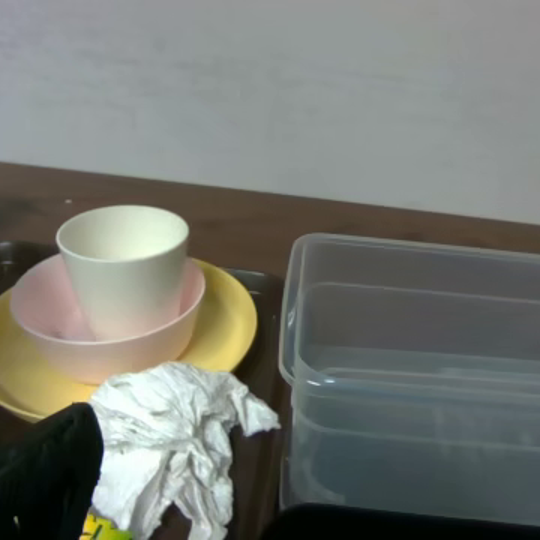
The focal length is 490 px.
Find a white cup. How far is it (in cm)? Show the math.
Pixel: (120, 242)
Edge pixels: (113, 207), (155, 328)
Apparent size = √((155 - 113)² + (328 - 207)²) = 128 px
Actual size ≈ 8.6 cm
Distance from the camera = focal length × actual size / apparent size = 490 × 8.6 / 128 = 32.9 cm
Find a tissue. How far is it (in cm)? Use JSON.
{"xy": [171, 407], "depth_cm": 25.5}
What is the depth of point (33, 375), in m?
0.30
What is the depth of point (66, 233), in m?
0.30
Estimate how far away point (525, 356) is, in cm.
36.1
